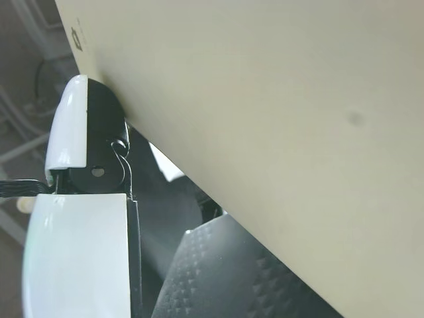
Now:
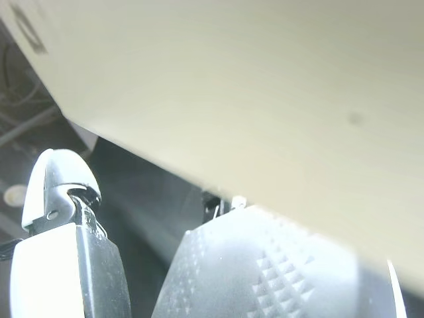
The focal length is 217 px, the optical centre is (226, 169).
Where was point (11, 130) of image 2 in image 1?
[34, 138]
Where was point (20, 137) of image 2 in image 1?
[41, 146]
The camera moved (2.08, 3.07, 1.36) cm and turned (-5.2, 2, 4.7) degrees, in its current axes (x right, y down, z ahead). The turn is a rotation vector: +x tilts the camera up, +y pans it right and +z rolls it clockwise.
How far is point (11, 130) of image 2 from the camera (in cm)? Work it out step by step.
Match in image 1: (34, 138)
Lens distortion: too large to triangulate
Depth by eye ~ 143.3 cm
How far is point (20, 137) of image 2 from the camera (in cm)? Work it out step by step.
Match in image 1: (41, 146)
Lens distortion: small
Without the rotation = (41, 146) rotated by (5.2, -2, -4.7) degrees = (23, 141)
Parallax in y = 141 - 137 = 4 px, too small to triangulate
Depth by eye ~ 146.7 cm
